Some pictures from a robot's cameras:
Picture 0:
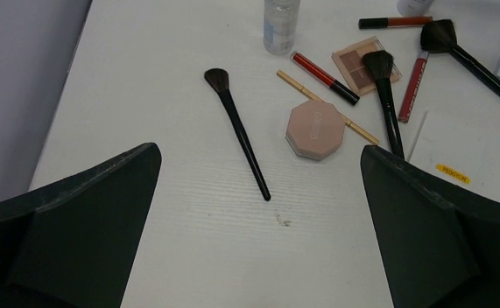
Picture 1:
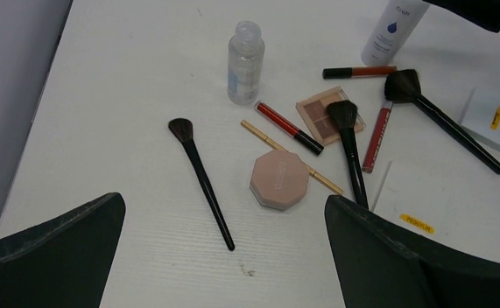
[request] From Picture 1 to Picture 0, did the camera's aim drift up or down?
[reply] Down
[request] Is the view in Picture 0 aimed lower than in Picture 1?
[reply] Yes
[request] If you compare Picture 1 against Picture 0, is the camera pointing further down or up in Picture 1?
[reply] Up
